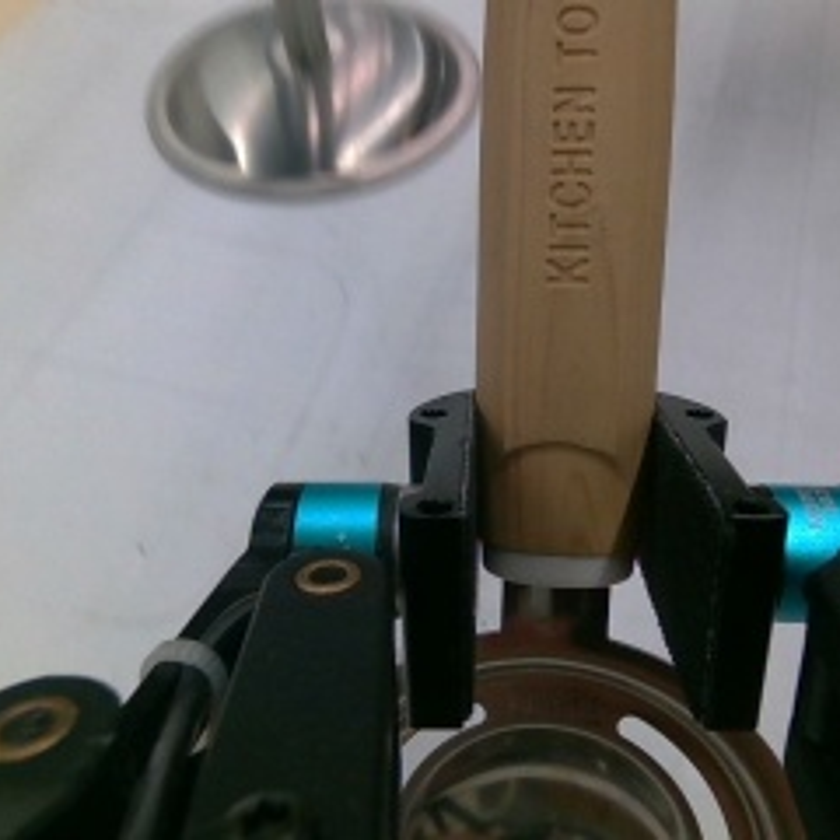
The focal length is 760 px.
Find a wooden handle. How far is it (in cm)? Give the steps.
Position in the image: (575, 96)
Endpoints: (481, 290), (660, 295)
Size in the image = sqrt((660 - 481)^2 + (295 - 290)^2) = 179 px
Actual size: about 2.0 cm
Distance from the camera = focal length * actual size / size in the image = 760 * 2.0 / 179 = 8.5 cm
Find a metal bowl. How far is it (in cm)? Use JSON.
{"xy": [313, 96], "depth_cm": 32.9}
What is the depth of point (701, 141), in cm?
32.3
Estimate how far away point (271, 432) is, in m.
0.248
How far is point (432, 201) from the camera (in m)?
0.304
